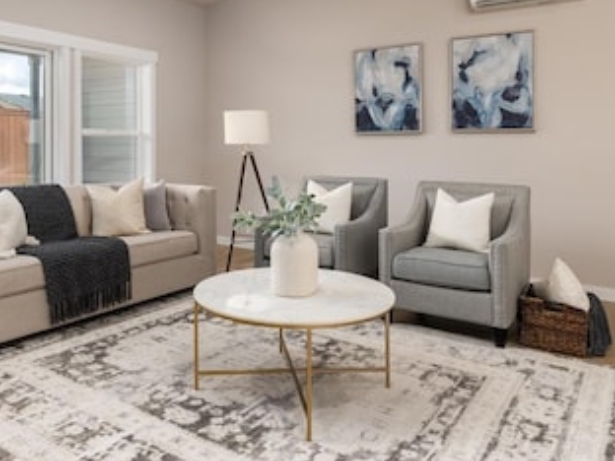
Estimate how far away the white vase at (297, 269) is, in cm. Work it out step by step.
Edge pixels: (298, 233), (298, 298)
Physical size ≈ 28.8 cm
Size in the image = 298 - 233 = 65 px
Focal length ≈ 560 px
Depth = focal length * physical size / size in the image = 560 * 28.8 / 65 = 248.1 cm
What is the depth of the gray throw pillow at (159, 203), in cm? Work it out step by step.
Edge pixels: (153, 182), (160, 231)
Physical size ≈ 36.8 cm
Size in the image = sqrt((160 - 153)^2 + (231 - 182)^2) = 49 px
Depth = focal length * physical size / size in the image = 560 * 36.8 / 49 = 420.6 cm
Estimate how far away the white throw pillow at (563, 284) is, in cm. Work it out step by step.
Edge pixels: (561, 258), (562, 305)
Physical size ≈ 24.4 cm
Size in the image = sqrt((562 - 561)^2 + (305 - 258)^2) = 47 px
Depth = focal length * physical size / size in the image = 560 * 24.4 / 47 = 290.7 cm
